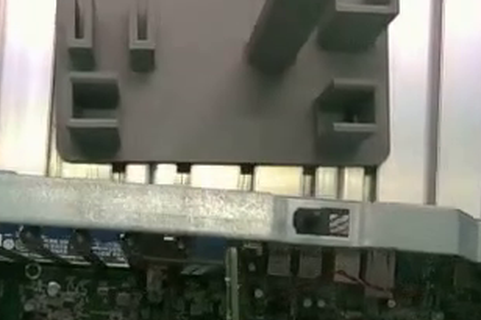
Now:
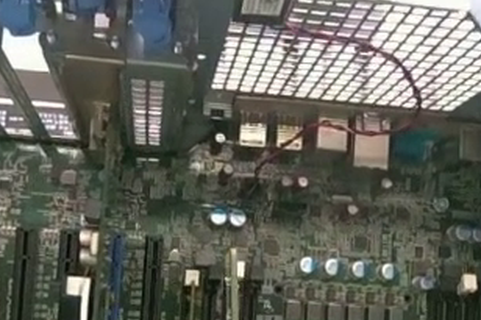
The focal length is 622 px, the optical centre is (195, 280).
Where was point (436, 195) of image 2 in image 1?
[433, 309]
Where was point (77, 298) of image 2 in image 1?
out of view
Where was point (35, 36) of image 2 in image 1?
[118, 242]
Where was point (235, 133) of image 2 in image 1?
[264, 266]
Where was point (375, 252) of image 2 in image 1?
out of view
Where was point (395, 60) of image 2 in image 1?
hidden
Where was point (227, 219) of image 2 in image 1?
out of view
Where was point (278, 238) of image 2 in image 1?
out of view
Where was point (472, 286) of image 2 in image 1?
out of view
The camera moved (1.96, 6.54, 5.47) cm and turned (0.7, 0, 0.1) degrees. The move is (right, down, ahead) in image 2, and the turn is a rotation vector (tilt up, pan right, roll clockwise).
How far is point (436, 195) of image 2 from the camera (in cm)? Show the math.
Match in image 1: (433, 309)
Lens distortion: small
Without the rotation = (433, 309) rotated by (-0.7, 0, -0.1) degrees = (433, 316)
Disparity in y = 316 - 195 = 121 px
Pixels from centre = 316 - 280 = 36 px
Depth = (focal length * move down - pixels from centre * move ahead) / disparity = (622 * 6.54 - 36 * 5.47) / 121 = (4067.88 - 196.92) / 121 = 3870.96 / 121 = 32.0 cm
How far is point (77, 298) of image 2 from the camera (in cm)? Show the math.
Match in image 1: out of view, so can't triangulate
Estimated depth: about 23.3 cm
